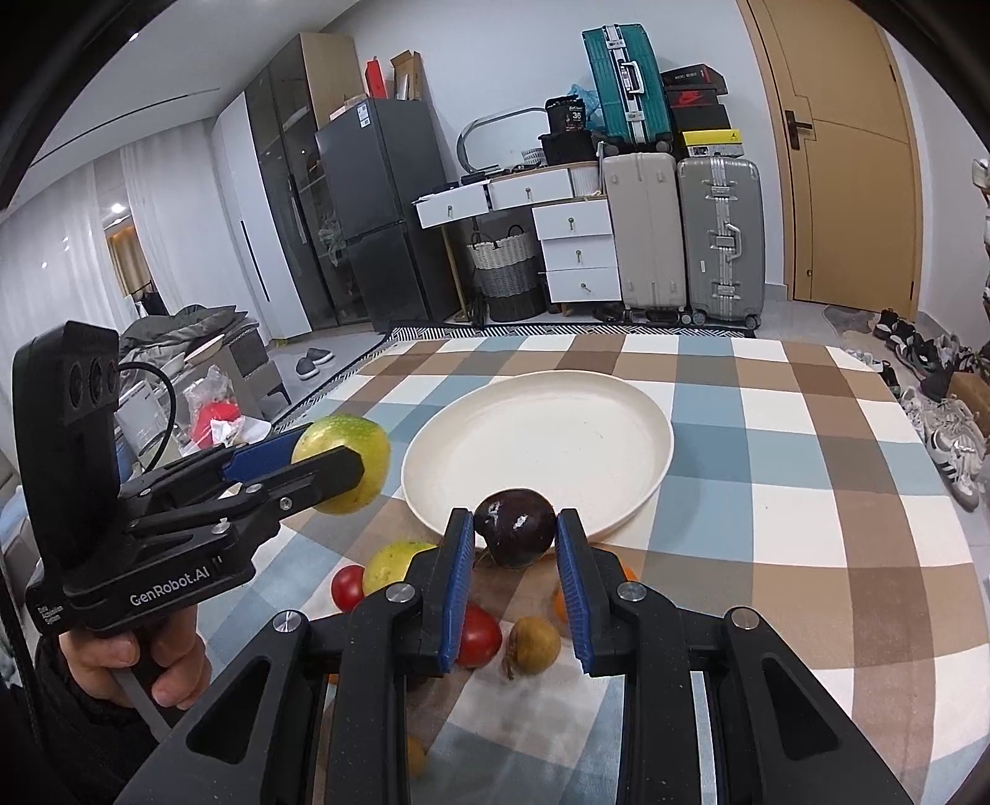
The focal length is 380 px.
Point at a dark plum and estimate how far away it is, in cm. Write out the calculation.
Pixel: (513, 521)
Edge pixels: (497, 492), (538, 558)
Size in the image = sqrt((538 - 497)**2 + (558 - 492)**2) = 78 px
Physical size ~ 2.5 cm
Distance from the camera = focal length * physical size / size in the image = 380 * 2.5 / 78 = 12.2 cm
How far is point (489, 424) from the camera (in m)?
0.34
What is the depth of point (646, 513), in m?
0.23
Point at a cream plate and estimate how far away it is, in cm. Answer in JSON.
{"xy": [586, 439], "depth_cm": 29.3}
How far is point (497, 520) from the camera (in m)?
0.12
